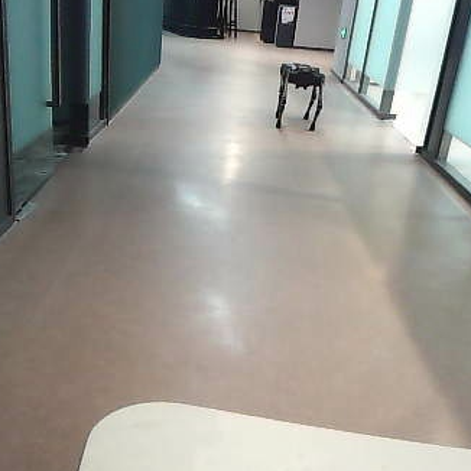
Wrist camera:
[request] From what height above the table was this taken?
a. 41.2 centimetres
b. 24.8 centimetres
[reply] b
